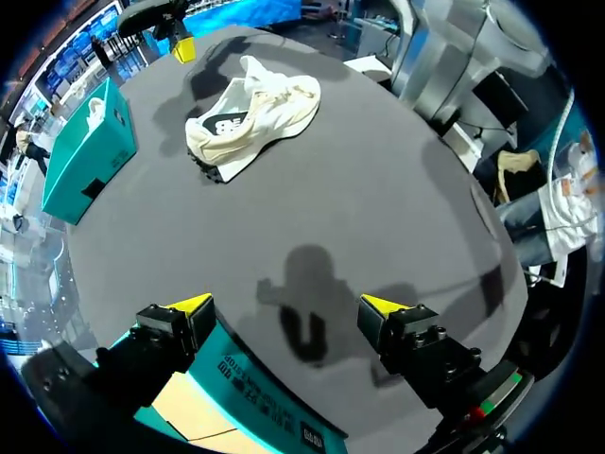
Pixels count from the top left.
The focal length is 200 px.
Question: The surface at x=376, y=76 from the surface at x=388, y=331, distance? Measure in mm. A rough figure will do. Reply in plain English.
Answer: Roughly 1069 mm.

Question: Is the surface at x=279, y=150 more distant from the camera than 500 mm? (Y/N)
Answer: N

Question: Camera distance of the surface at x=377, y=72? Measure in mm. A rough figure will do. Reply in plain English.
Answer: 725 mm.

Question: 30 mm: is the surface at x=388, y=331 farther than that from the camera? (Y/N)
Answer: Y

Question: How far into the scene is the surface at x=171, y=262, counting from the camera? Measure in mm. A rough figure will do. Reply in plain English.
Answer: About 288 mm from the camera.

